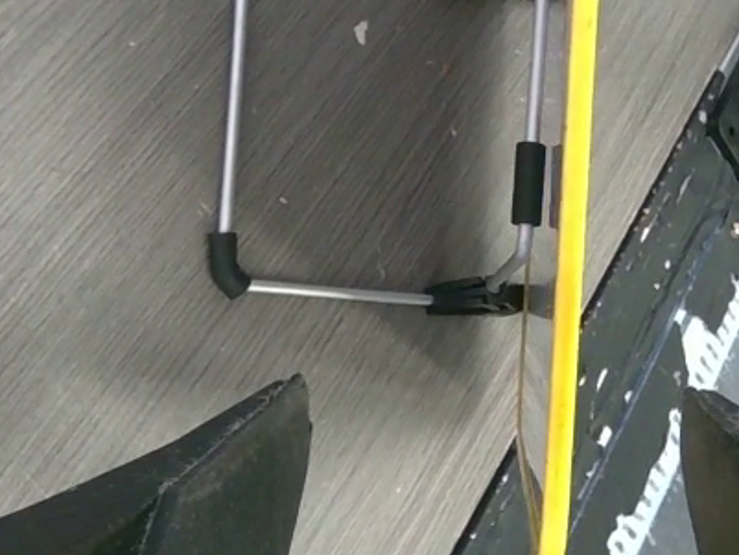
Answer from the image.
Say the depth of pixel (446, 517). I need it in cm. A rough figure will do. The estimated depth of pixel (446, 517) from the camera is 38 centimeters.
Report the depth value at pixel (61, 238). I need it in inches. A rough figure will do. From the lens, pixel (61, 238) is about 11 inches away.
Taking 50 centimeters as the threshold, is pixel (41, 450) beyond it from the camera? no
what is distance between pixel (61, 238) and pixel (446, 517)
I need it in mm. distance from pixel (61, 238) to pixel (446, 517) is roughly 211 millimeters
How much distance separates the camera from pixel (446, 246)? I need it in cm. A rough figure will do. The camera is separated from pixel (446, 246) by 38 centimeters.
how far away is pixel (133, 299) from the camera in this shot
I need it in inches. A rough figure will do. The estimated depth of pixel (133, 299) from the camera is 12 inches.
